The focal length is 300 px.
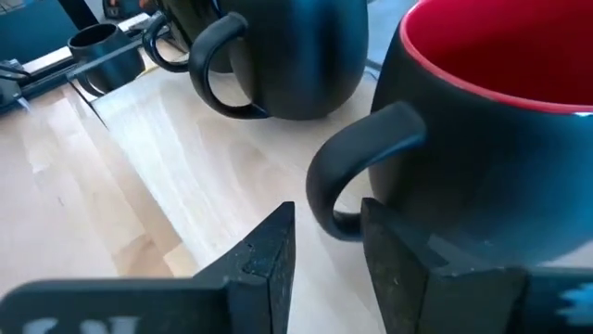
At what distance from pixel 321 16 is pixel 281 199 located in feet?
0.382

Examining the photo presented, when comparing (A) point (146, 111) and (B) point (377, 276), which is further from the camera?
(A) point (146, 111)

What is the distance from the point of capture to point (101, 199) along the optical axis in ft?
1.404

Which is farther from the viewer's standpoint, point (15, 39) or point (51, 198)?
point (15, 39)

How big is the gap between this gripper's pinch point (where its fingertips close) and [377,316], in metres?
0.076

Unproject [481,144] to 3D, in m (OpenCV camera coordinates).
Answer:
(0.054, -0.007, 0.089)

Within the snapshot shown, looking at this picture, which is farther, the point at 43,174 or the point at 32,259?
the point at 43,174

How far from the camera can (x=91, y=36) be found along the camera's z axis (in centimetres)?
54.9

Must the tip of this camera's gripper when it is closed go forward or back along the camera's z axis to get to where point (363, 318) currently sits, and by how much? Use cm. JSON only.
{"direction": "forward", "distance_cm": 4.4}

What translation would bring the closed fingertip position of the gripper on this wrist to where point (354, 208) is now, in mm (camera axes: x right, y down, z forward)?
(26, 7, 85)

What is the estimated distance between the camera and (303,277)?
171mm

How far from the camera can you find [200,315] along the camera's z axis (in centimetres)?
3.8

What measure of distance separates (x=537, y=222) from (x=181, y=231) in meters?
0.188

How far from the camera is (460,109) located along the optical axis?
8.8 centimetres

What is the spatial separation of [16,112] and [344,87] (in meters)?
0.714

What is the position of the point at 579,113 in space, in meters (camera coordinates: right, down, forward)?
(0.071, -0.013, 0.076)

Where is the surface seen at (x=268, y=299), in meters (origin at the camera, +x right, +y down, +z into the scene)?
(-0.006, 0.026, 0.059)

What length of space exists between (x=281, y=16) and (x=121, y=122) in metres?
0.197

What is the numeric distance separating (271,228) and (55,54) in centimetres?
94.7

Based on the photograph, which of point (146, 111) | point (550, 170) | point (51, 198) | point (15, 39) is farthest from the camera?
point (15, 39)

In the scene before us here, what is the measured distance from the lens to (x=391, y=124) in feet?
0.334

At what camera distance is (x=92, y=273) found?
1.161 ft

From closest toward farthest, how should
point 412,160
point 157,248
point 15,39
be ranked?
point 412,160 → point 157,248 → point 15,39

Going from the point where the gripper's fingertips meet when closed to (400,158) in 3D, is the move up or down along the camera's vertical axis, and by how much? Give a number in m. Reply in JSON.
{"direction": "up", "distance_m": 0.022}

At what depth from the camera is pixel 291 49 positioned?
7.26 inches

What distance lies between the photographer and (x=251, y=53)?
194 mm

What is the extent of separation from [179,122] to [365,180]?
0.176 metres
